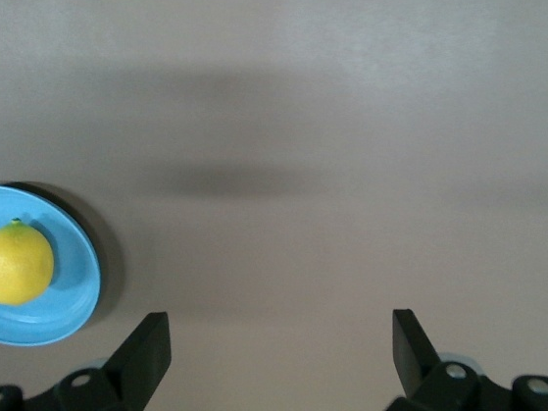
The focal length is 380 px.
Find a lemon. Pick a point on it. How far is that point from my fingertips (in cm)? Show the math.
Where the fingertips would meet: pixel (282, 315), depth ≈ 16.4 cm
Lemon: pixel (20, 263), depth ≈ 38.5 cm
Forward = object depth − fingertip depth = 38.5 − 16.4 = 22.1 cm
Right of the fingertips ≈ -28.3 cm
Down from the fingertips ≈ 2.9 cm
Straight-line distance = √(forward² + right² + down²) = √(22.1² + (-28.3)² + 2.9²) = 36.0 cm
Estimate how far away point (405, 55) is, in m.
0.376
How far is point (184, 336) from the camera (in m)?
0.476
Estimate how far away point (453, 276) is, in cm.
44.8
